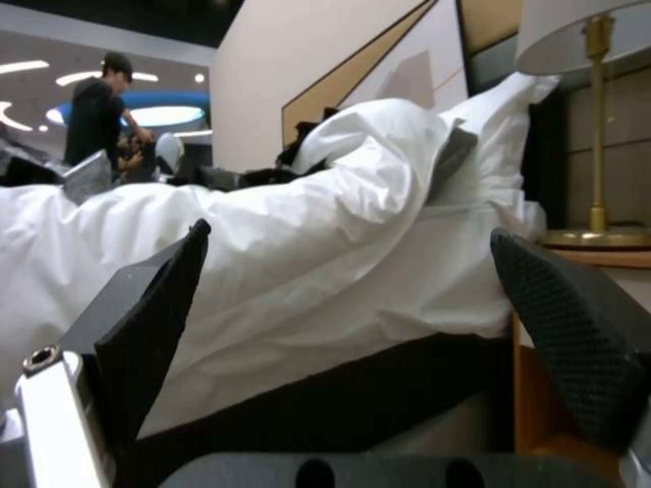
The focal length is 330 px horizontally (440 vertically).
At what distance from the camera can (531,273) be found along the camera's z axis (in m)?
0.100

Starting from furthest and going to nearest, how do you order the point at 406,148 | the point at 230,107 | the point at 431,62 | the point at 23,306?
1. the point at 230,107
2. the point at 431,62
3. the point at 406,148
4. the point at 23,306

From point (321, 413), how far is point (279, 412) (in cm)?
6.8

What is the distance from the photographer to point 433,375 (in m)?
0.620

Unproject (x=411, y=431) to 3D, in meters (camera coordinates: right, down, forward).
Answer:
(0.149, 0.245, 0.580)

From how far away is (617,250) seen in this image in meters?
0.570

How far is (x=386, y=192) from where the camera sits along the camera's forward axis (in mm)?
513

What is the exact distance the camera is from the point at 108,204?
32.3cm

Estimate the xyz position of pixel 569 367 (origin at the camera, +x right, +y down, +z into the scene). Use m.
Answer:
(0.063, 0.024, 0.086)

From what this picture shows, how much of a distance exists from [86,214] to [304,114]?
1.543 metres

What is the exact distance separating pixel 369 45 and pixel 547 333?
1404mm

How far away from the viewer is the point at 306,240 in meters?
0.414

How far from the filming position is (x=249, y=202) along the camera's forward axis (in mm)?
403

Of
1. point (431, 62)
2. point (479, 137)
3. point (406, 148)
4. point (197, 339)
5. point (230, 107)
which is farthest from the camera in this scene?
point (230, 107)

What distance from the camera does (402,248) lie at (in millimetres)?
539

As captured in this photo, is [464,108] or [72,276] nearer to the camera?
[72,276]

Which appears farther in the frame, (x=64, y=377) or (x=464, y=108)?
(x=464, y=108)

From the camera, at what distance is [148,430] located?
0.369 m

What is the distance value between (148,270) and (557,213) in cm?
95.8

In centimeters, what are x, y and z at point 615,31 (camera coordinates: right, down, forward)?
(59.5, -33.1, 68.3)

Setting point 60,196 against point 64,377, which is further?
point 60,196

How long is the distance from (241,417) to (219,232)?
18.9 centimetres

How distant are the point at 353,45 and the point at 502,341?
110.3cm
